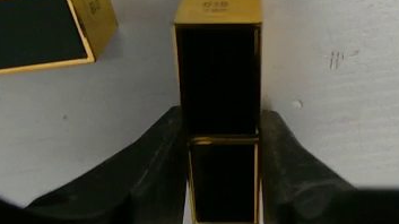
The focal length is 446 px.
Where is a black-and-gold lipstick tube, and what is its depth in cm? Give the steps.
Location: (217, 77)
Endpoints: (181, 108), (260, 108)
Size in pixels = 260 - 181 = 79 px
Actual size ~ 2.2 cm
Distance = focal length * actual size / size in pixels = 446 * 2.2 / 79 = 12.4 cm
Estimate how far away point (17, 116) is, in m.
0.15
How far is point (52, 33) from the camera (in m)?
0.11
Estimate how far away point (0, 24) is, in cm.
11.0
